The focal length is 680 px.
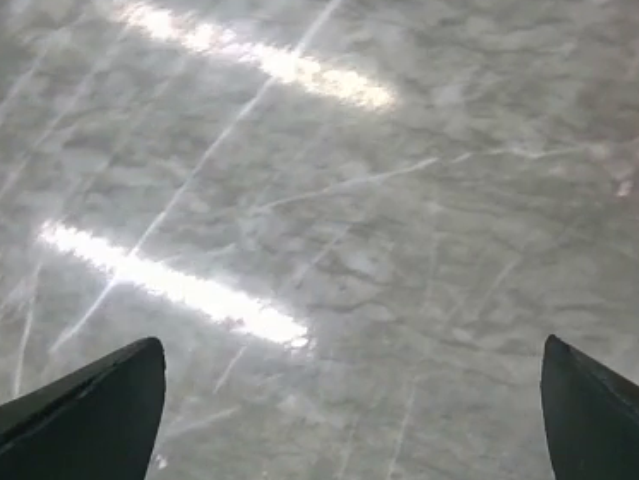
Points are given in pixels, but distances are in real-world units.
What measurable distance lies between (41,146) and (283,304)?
0.15 m

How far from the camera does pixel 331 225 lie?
32.2 cm

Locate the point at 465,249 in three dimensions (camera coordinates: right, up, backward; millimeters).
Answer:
(67, -4, -305)

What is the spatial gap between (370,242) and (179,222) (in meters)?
0.10

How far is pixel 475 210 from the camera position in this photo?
0.30 m

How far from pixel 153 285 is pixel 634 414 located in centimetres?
28.5

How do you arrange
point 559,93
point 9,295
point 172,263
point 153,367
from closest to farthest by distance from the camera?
point 153,367, point 559,93, point 172,263, point 9,295

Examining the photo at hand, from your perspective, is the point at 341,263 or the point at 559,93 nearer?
the point at 559,93

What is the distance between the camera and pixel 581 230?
291 mm

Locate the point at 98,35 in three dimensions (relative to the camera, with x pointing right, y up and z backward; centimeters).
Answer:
(-11.0, 10.3, -35.2)

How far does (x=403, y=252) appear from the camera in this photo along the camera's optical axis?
313mm

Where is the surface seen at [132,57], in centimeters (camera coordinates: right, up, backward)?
(-9.2, 9.0, -34.8)

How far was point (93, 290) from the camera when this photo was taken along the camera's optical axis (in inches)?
14.10

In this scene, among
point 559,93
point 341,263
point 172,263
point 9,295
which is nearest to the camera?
point 559,93

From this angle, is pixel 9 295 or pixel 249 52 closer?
pixel 249 52

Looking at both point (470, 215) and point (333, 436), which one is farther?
point (333, 436)

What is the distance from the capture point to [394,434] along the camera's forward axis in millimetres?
316

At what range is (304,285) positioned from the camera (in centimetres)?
32.7

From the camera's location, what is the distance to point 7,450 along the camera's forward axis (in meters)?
0.09

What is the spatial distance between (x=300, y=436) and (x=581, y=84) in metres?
0.21

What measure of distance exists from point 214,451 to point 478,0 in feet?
0.82

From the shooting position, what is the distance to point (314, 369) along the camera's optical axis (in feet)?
1.07

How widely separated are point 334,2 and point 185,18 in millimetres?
75
